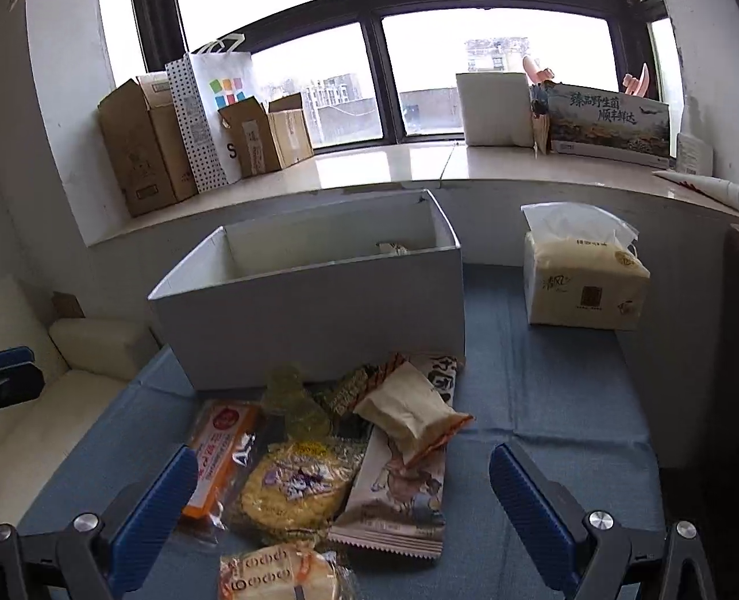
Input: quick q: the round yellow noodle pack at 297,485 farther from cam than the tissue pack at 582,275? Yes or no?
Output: no
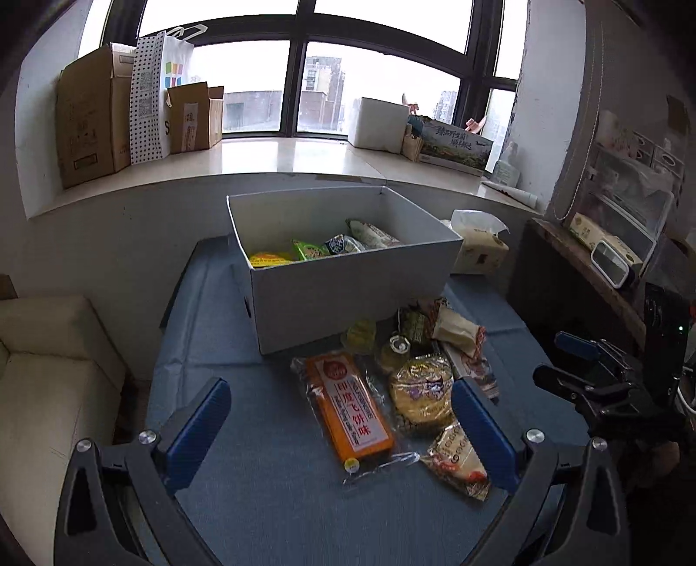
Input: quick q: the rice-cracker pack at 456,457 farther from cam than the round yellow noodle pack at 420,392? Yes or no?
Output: no
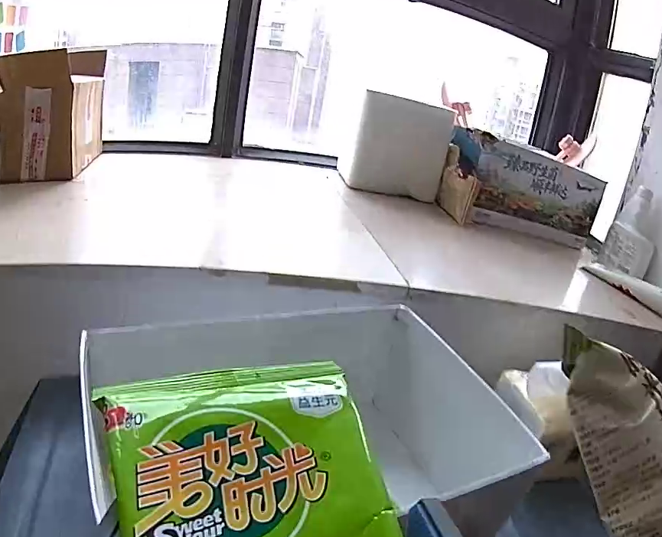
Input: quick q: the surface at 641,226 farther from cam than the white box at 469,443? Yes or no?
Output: yes
